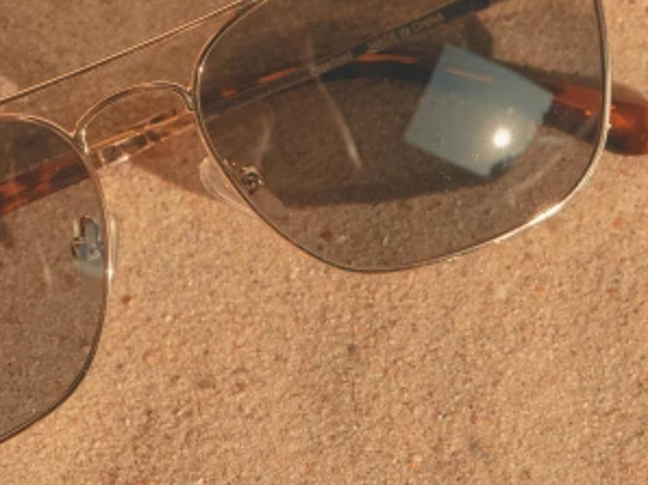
What is the maximum extent of the sunglasses nose bridge, in inches?

around 0.7 inches

distance from camera to the sunglasses nose bridge, in inches?

around 8.4 inches

